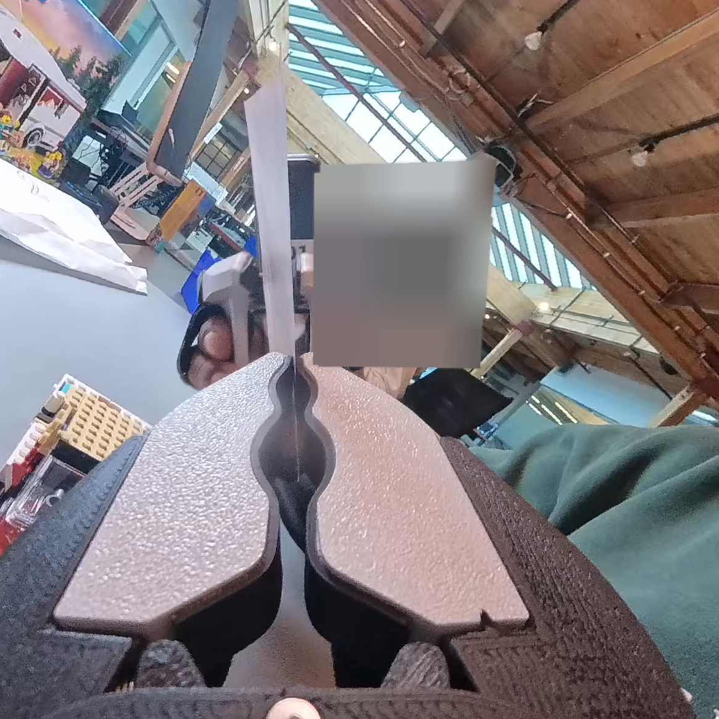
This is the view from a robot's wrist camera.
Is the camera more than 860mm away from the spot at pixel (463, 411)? Yep.
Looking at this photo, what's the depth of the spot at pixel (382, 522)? 77mm.
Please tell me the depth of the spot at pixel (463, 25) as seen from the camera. 4775mm.
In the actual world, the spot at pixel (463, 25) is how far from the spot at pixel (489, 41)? 273mm.
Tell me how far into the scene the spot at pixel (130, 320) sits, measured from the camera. 518mm.
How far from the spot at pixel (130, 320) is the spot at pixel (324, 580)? 518mm.
